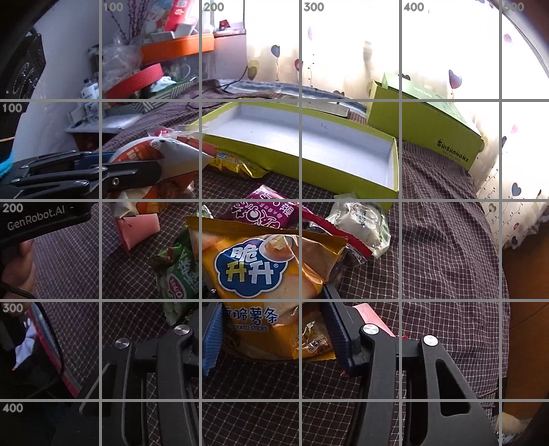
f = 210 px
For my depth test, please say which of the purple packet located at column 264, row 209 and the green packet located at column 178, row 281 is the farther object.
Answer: The purple packet
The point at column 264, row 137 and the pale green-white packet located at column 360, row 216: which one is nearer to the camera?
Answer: The pale green-white packet located at column 360, row 216
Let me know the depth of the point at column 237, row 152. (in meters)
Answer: 0.237 m
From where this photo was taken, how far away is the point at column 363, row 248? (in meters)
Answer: 0.145 m
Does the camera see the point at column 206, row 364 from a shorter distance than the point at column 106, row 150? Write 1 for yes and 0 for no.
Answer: 1
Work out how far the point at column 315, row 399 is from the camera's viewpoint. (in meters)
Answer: 0.105 m
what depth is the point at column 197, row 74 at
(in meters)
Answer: 0.607 m
